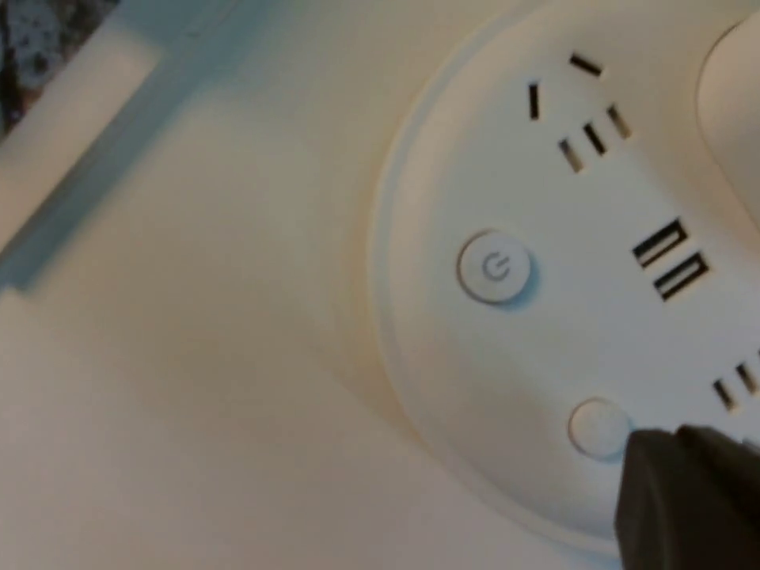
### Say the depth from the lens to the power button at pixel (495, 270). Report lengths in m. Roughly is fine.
0.15 metres.

